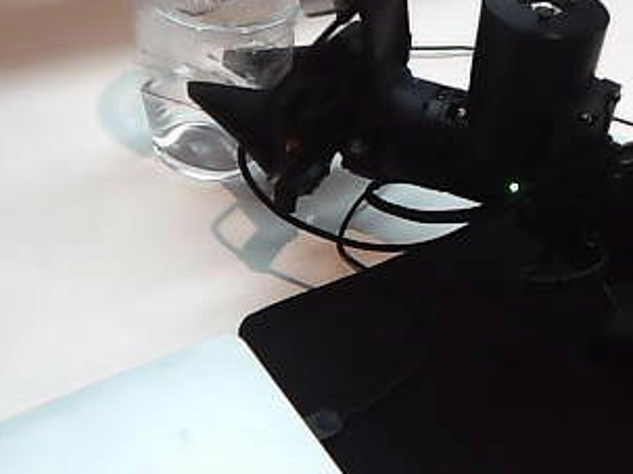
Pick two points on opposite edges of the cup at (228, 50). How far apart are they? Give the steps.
Actual size: about 8.6 cm
Edges: (137, 62), (293, 43)
Size in the image = sqrt((293 - 137)^2 + (62 - 43)^2) = 157 px
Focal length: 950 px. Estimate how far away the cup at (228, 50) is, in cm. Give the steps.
Distance from the camera = focal length * actual size / size in the image = 950 * 8.6 / 157 = 52.0 cm
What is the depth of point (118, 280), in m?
0.509
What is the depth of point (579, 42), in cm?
43.9
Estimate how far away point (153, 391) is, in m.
0.443
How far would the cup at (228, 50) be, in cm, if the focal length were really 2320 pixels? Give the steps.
Distance from the camera = focal length * actual size / size in the image = 2320 * 8.6 / 157 = 127.1 cm
